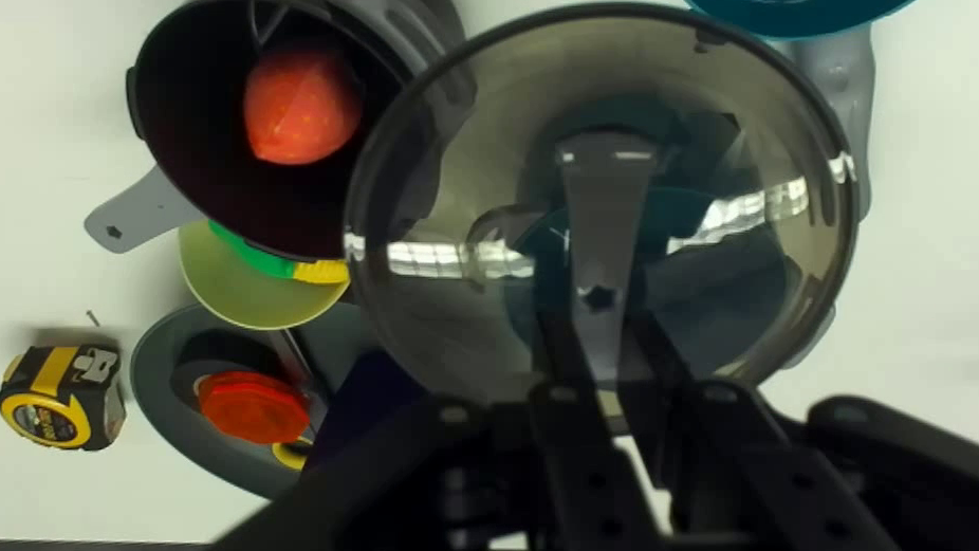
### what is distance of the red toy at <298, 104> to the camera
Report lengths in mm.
304 millimeters.

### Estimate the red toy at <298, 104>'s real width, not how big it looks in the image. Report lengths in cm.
4.9 centimeters.

